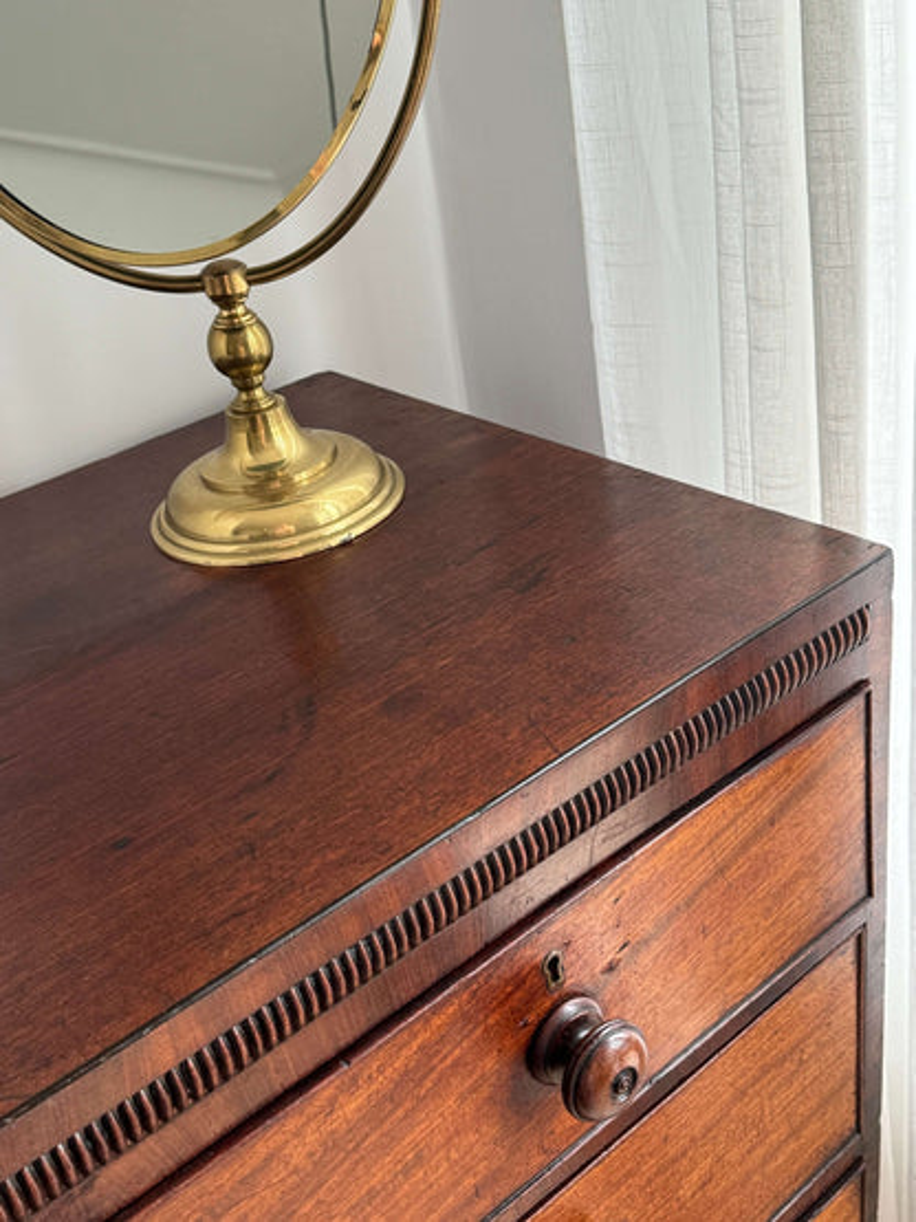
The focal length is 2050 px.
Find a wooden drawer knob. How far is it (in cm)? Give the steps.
Pixel: (589, 1057)
Endpoints: (549, 1013), (628, 1099)
Size in the image = √((628 − 549)² + (1099 − 1013)²) = 117 px
Actual size ≈ 5.4 cm
Distance = focal length × actual size ÷ size in the image = 2050 × 5.4 ÷ 117 = 94.6 cm
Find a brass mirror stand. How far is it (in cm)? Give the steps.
Pixel: (267, 461)
Endpoints: (216, 263), (291, 558)
Size in the image = √((291 − 216)² + (558 − 263)²) = 304 px
Actual size ≈ 16.8 cm
Distance = focal length × actual size ÷ size in the image = 2050 × 16.8 ÷ 304 = 113.3 cm
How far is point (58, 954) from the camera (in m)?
0.872
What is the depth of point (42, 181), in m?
1.090
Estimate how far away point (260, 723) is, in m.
0.983
